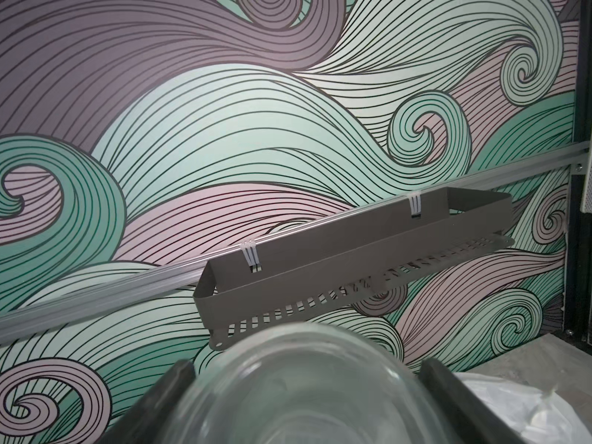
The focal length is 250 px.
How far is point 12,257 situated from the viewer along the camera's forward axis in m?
0.358

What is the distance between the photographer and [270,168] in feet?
1.294

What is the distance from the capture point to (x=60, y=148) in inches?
13.50

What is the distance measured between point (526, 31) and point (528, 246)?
38.1 cm

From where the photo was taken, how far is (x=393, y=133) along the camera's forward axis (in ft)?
1.368

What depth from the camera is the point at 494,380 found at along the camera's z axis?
0.190 metres

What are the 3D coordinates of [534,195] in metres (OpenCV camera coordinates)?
(0.486, -0.051, 0.488)

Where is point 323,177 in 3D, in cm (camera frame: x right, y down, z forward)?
(4.7, -6.8, 41.1)

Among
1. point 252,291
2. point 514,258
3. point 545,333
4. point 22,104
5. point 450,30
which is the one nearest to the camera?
point 252,291

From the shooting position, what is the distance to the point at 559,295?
1.804 feet

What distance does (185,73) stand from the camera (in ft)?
1.153

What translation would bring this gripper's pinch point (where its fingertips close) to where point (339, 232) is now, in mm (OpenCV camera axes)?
(66, -36, 297)

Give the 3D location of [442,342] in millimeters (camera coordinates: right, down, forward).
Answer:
(316, 243, 519)

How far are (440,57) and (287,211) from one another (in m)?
0.348

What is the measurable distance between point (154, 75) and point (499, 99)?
56.3 cm

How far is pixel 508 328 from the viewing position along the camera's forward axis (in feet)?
1.782

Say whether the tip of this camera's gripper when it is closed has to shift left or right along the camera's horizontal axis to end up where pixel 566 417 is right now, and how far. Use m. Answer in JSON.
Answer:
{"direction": "right", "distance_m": 0.183}

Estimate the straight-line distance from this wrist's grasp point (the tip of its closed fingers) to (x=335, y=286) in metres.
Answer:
0.180

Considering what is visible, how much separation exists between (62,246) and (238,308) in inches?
11.77

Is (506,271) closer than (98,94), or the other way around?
(98,94)

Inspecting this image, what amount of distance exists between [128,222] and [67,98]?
0.536ft

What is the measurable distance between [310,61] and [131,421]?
0.419m

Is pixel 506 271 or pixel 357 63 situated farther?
pixel 506 271

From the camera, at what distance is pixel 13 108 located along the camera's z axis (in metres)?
0.327

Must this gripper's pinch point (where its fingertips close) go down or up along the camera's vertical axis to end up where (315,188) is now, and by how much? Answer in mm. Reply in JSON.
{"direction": "up", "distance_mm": 104}

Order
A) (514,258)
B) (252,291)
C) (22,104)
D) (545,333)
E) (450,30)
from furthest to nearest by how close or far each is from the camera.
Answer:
(545,333)
(514,258)
(450,30)
(22,104)
(252,291)

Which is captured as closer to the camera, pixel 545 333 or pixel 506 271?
pixel 506 271
